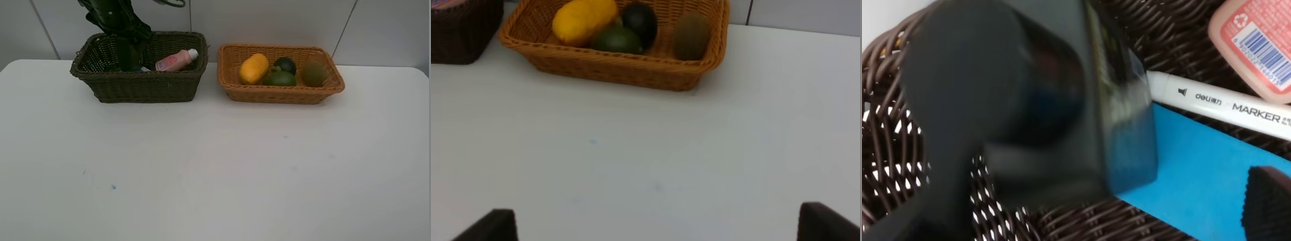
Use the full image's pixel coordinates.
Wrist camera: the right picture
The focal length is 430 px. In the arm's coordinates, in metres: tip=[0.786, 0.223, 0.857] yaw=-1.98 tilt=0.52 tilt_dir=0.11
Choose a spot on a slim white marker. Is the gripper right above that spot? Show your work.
Slim white marker: at (1233, 109)
Going straight down, the gripper lands at: (1106, 184)
Offset right in the picture ≈ 0.039 m
Offset up in the picture ≈ 0.019 m
Picture right, in the arm's axes = (cos(yaw), sin(yaw)) = (cos(-1.98), sin(-1.98)) = (-0.398, -0.917)
Picture up, in the arm's axes = (-sin(yaw), cos(yaw)) = (0.917, -0.398)
Move = offset right × picture right + offset up × picture up = 0.039 × (-0.398, -0.917) + 0.019 × (0.917, -0.398) = (0.002, -0.043) m
Target = tip + move = (0.786, 0.223) + (0.002, -0.043) = (0.788, 0.180) m
Length of the move = √(0.002² + (-0.043)²) = 0.043 m
Lined up (within 0.02 m)? 0.043 ≥ 0.02, so no
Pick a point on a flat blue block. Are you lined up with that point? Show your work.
Flat blue block: at (1205, 178)
Going straight down, the gripper lands at: (1106, 184)
Offset right in the picture ≈ 0.025 m
Offset up in the picture ≈ -0.013 m
Picture right, in the arm's axes = (cos(yaw), sin(yaw)) = (cos(-1.98), sin(-1.98)) = (-0.398, -0.917)
Picture up, in the arm's axes = (-sin(yaw), cos(yaw)) = (0.917, -0.398)
Move = offset right × picture right + offset up × picture up = 0.025 × (-0.398, -0.917) + (-0.013) × (0.917, -0.398) = (-0.022, -0.018) m
Target = tip + move = (0.786, 0.223) + (-0.022, -0.018) = (0.764, 0.205) m
Length of the move = √((-0.022)² + (-0.018)²) = 0.028 m
Lined up (within 0.02 m)? 0.028 ≥ 0.02, so no
